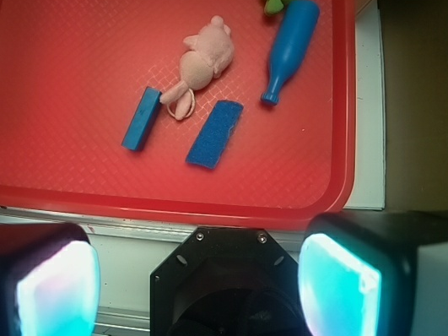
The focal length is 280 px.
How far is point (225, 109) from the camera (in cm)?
26.7
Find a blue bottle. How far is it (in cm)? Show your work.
Position in the image: (291, 50)
Endpoints: (273, 45), (303, 57)
Apparent span = sqrt((303 - 273)^2 + (57 - 45)^2) = 32 px
Real span ≈ 3.2 cm
Distance = focal length * real span / apparent span = 280 * 3.2 / 32 = 28.0 cm
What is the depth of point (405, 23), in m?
0.255
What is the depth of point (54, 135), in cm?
29.3
